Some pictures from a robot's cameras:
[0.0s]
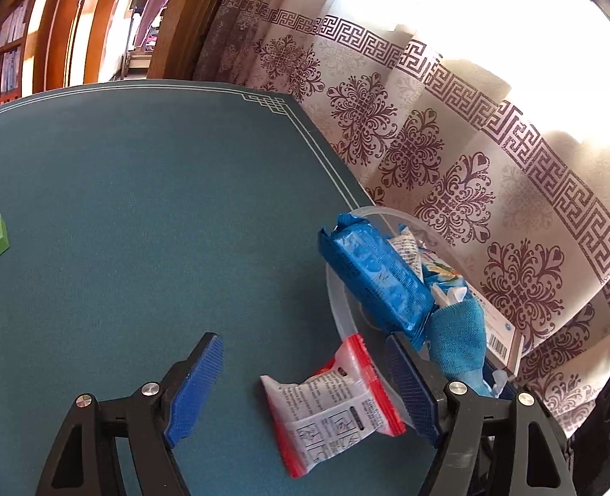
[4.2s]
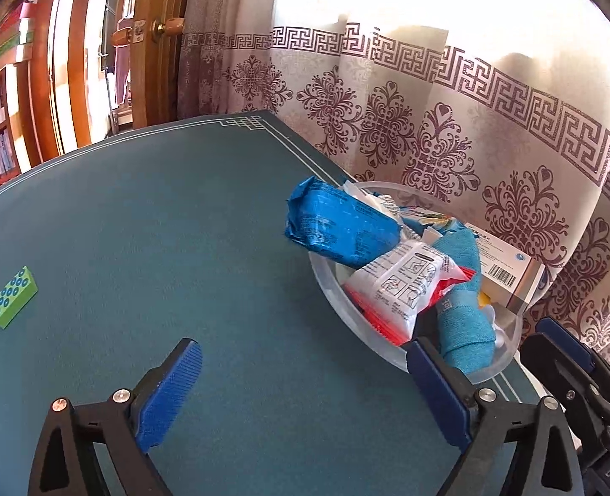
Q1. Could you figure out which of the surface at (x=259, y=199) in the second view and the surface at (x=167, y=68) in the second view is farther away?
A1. The surface at (x=167, y=68) in the second view is further.

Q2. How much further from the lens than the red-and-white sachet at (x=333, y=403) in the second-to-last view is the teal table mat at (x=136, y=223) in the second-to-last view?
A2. Around 4.9 centimeters, I think.

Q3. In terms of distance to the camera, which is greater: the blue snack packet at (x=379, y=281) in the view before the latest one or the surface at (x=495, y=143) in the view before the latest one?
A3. The surface at (x=495, y=143) in the view before the latest one is the farther one.

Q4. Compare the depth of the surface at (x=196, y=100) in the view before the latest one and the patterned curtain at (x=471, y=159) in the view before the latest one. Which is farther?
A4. The surface at (x=196, y=100) in the view before the latest one.

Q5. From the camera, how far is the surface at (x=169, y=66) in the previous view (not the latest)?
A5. Somewhere near 42.2 centimeters.

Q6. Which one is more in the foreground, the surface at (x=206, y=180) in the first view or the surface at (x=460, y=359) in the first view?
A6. The surface at (x=460, y=359) in the first view, by the look of it.

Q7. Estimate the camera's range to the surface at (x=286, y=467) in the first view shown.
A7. Roughly 11.1 centimeters from the viewpoint.

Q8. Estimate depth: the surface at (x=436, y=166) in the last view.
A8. Its depth is about 26.7 centimeters.

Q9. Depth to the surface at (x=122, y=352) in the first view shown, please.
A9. Around 11.3 centimeters.

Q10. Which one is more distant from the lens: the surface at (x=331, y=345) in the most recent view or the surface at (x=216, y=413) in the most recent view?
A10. The surface at (x=331, y=345) in the most recent view is the farther one.

